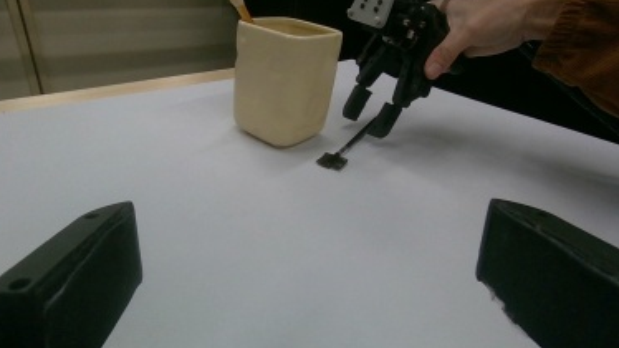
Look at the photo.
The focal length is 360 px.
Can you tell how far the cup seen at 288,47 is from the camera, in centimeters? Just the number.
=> 31.0
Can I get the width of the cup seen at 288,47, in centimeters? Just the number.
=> 9.7
